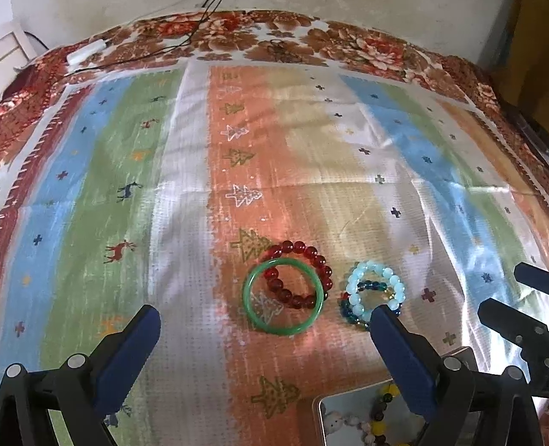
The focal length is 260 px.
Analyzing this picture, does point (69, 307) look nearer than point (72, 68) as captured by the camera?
Yes

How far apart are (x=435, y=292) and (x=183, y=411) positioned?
0.945 ft

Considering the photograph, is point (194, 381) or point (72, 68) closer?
point (194, 381)

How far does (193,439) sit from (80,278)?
19.2cm

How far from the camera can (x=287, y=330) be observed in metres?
0.22

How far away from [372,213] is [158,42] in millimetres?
772

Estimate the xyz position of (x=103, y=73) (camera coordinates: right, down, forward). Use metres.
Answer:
(-0.449, -0.409, 0.500)

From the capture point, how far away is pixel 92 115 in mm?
383

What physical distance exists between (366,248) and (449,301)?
12.4 centimetres

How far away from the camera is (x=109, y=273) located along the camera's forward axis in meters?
0.22

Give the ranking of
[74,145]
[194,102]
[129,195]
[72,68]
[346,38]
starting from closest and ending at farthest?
[129,195], [74,145], [194,102], [72,68], [346,38]

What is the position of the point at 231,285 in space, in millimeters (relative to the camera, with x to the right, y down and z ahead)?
(-40, 58, 237)

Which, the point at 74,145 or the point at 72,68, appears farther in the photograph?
the point at 72,68

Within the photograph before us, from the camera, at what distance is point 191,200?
29.2cm

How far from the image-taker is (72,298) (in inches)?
7.78

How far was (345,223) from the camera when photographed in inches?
11.78

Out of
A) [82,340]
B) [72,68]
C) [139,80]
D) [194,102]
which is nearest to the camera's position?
[82,340]

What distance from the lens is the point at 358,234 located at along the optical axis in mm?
292

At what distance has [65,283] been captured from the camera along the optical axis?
0.674 ft

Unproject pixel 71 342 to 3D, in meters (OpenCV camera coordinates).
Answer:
(-0.191, 0.111, 0.171)

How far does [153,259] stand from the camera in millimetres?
240

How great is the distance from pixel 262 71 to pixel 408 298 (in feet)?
1.78

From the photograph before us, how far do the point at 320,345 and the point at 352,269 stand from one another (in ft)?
0.29
